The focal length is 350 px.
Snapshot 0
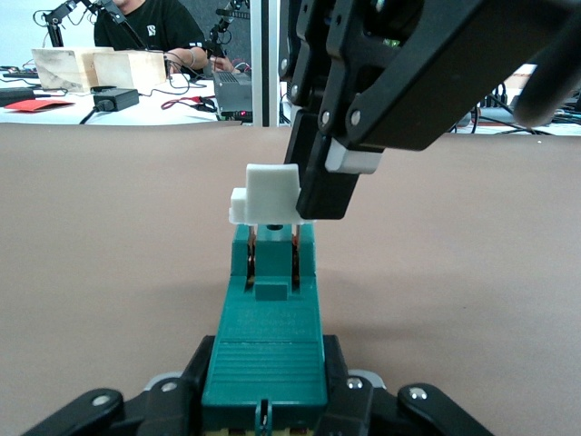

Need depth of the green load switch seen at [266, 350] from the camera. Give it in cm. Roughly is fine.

Roughly 13 cm.

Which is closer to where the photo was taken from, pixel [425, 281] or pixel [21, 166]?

Pixel [425, 281] is closer.

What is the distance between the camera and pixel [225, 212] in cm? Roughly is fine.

The depth is 30 cm.

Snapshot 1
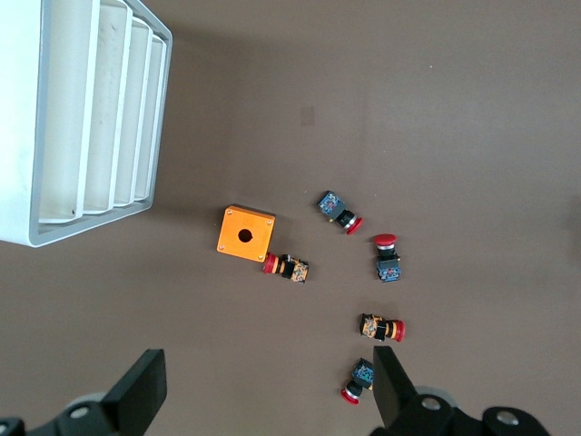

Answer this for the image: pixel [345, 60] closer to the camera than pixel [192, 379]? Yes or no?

Yes

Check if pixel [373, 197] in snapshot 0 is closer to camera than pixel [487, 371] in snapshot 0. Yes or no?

No

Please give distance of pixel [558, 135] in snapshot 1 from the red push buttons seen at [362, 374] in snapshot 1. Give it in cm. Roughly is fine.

Best guess: 53 cm.

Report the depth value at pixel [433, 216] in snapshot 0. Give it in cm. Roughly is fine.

31 cm, roughly.

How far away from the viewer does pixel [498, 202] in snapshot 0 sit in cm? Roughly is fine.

Estimated at 33 cm.

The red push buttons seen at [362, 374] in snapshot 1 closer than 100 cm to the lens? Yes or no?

Yes

